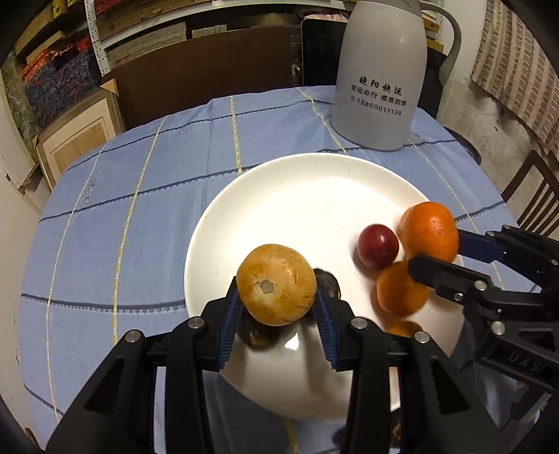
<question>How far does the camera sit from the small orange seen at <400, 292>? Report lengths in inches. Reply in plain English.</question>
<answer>From where the picture was taken, the small orange seen at <400, 292> is about 5.3 in away.</answer>
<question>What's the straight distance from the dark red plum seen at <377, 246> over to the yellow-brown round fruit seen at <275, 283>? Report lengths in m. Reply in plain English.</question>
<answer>The real-world distance between the dark red plum seen at <377, 246> and the yellow-brown round fruit seen at <275, 283> is approximately 0.104 m.</answer>
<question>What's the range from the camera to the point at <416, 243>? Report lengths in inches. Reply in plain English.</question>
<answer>Seen from the camera, the point at <416, 243> lies at a depth of 6.0 in.</answer>
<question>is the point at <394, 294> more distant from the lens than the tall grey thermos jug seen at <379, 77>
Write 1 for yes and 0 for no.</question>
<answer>0</answer>
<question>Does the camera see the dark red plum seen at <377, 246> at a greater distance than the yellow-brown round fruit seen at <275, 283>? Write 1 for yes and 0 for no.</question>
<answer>1</answer>
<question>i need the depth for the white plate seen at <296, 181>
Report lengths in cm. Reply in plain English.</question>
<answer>From the viewpoint of this photo, the white plate seen at <296, 181> is 23.3 cm away.</answer>
